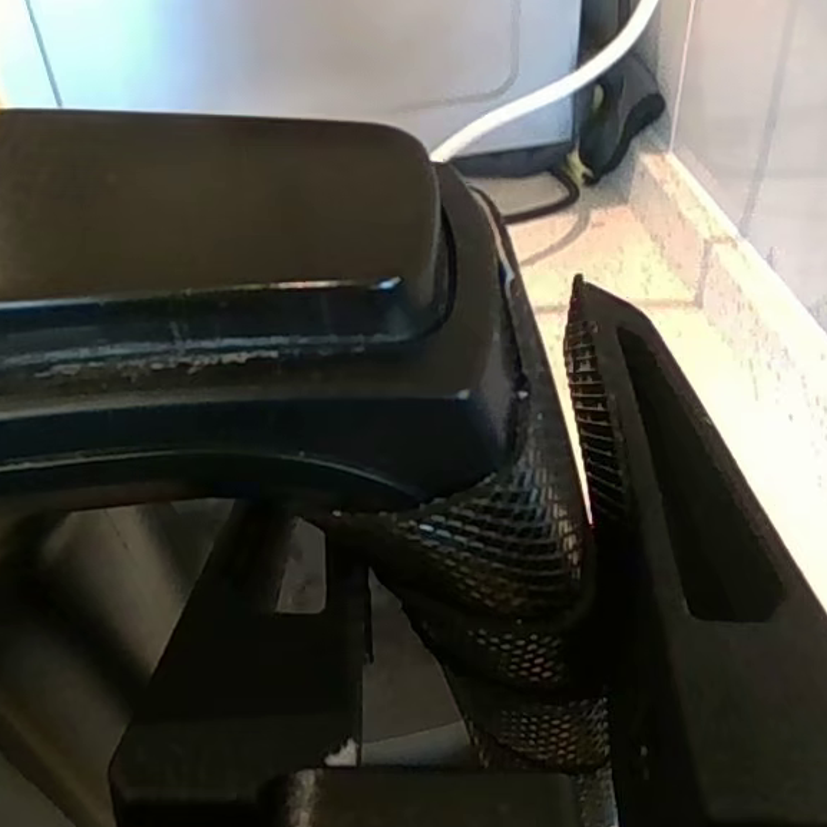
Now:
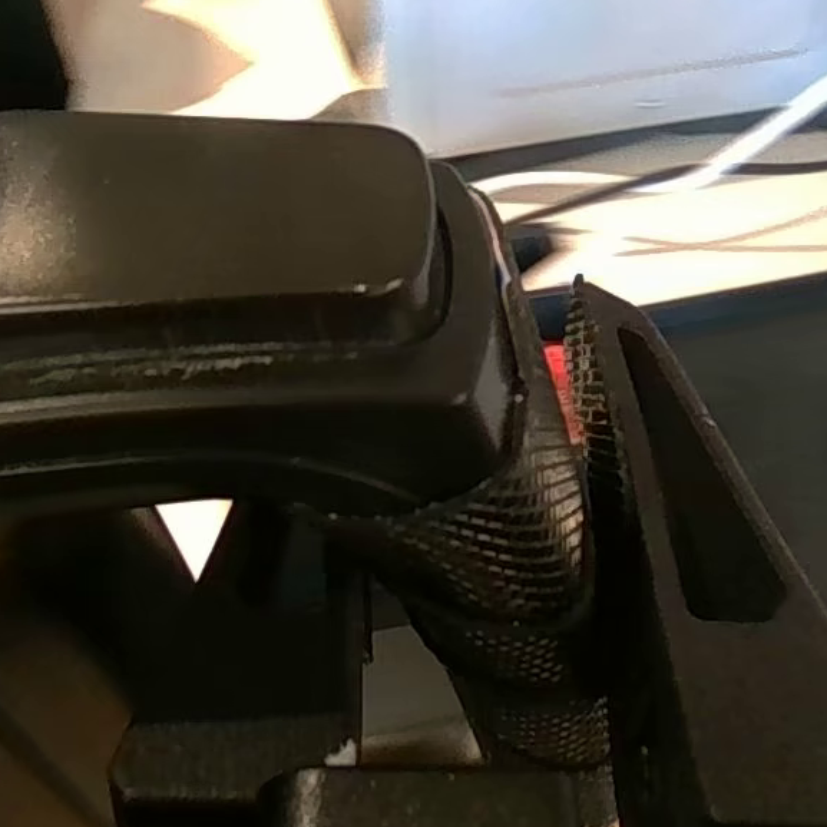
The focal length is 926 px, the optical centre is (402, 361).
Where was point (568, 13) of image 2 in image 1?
[212, 59]
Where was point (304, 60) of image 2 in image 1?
hidden
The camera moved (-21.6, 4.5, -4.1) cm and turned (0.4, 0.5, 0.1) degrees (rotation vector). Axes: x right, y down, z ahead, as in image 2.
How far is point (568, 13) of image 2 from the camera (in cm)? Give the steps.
In image 1: (212, 59)
Lens distortion: small
Without the rotation = (212, 59) rotated by (-0.4, -0.5, -0.1) degrees = (203, 66)
Disparity in x = 203 - 568 = -365 px
Pixels from centre = 203 - 402 = -199 px
Depth = (focal length · move right - pixels from centre · move ahead) / disparity = (926 · (-21.6) - (-199) · (-4.1)) / (-365) = (-20001.6 - 815.9) / (-365) = -20817.5 / (-365) = 57.0 cm
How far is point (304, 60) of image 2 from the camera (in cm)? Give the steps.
In image 1: hidden, so can't triangulate
Depth by eye ≈ 88.0 cm
